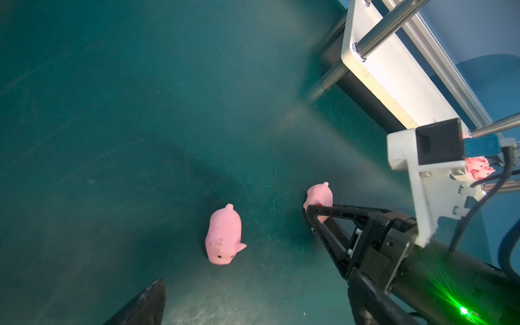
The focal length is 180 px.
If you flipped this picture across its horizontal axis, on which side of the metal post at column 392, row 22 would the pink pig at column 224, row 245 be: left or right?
left
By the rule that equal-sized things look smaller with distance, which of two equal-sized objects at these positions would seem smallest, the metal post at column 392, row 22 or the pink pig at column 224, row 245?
the metal post
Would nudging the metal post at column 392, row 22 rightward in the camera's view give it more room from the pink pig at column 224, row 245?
yes
